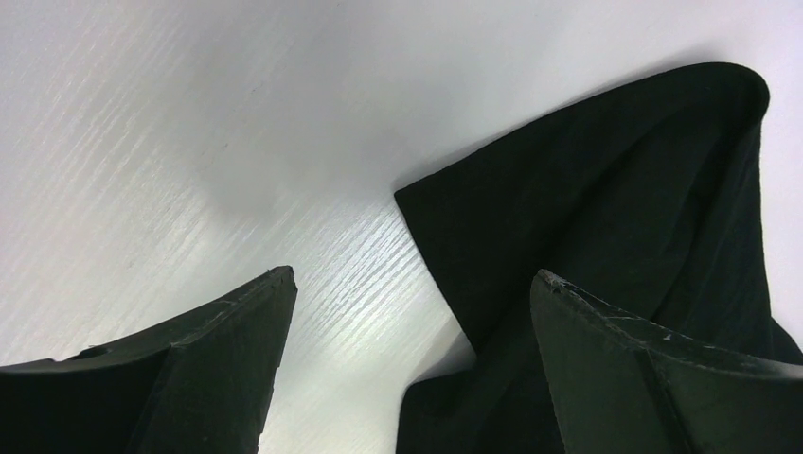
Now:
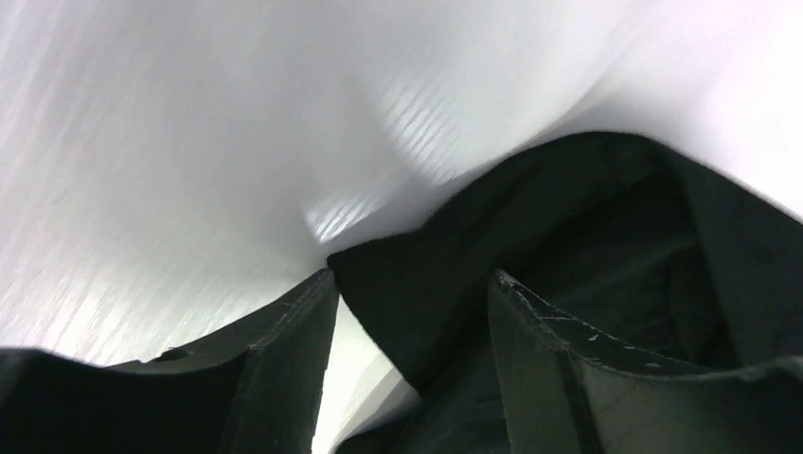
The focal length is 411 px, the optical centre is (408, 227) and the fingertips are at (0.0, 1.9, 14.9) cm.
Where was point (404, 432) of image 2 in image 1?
[463, 390]
